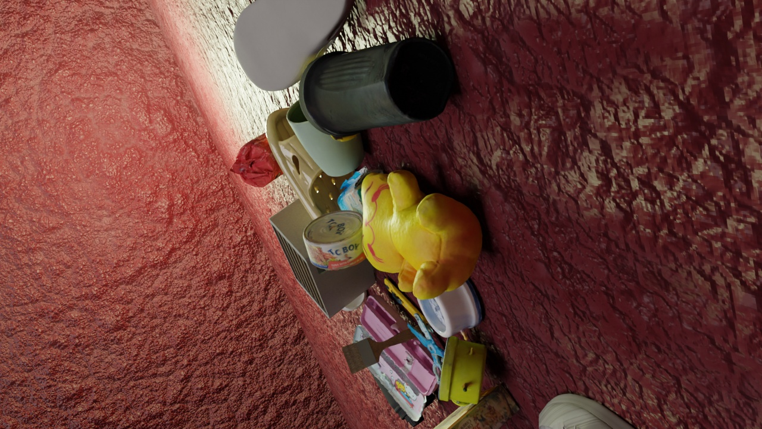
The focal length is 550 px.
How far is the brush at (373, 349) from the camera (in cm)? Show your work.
Opposite edges: (346, 361), (412, 333)
Physical size across the line of sight ≈ 11.9 cm
Size in the image = √((412 − 346)² + (361 − 333)²) = 72 px
Distance = focal length × physical size / size in the image = 550 × 11.9 / 72 = 90.9 cm
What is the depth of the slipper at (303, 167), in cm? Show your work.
Opposite edges: (275, 110), (338, 210)
Physical size across the line of sight ≈ 18.3 cm
Size in the image = √((338 − 275)² + (210 − 110)²) = 118 px
Distance = focal length × physical size / size in the image = 550 × 18.3 / 118 = 85.3 cm
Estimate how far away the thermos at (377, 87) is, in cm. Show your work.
Opposite edges: (300, 101), (454, 71)
Physical size across the line of sight ≈ 16.3 cm
Size in the image = √((454 − 300)² + (101 − 71)²) = 157 px
Distance = focal length × physical size / size in the image = 550 × 16.3 / 157 = 57.1 cm
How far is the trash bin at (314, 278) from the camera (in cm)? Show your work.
Opposite edges: (280, 210), (355, 298)
Physical size across the line of sight ≈ 21.2 cm
Size in the image = √((355 − 280)² + (298 − 210)²) = 116 px
Distance = focal length × physical size / size in the image = 550 × 21.2 / 116 = 100.5 cm
